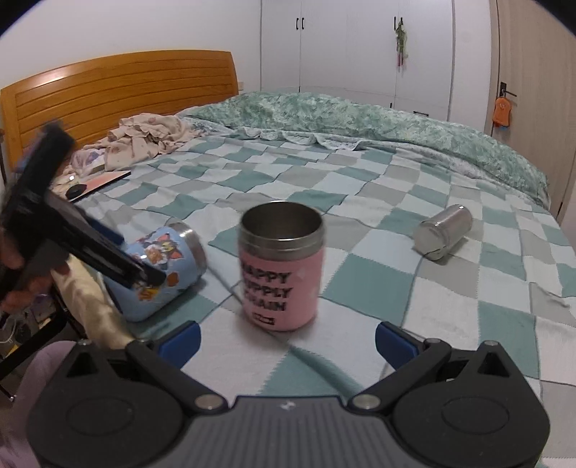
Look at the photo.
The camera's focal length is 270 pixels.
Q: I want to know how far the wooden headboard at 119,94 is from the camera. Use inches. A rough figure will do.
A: About 43 in from the camera.
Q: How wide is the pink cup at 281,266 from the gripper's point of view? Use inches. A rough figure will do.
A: Something like 3 in.
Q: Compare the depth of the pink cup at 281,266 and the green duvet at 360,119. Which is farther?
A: That would be the green duvet.
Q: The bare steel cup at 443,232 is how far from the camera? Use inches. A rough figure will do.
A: Approximately 14 in.
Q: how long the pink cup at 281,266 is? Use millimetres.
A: About 133 mm, I think.
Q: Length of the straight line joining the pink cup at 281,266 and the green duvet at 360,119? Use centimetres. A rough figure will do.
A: 99 cm or so.
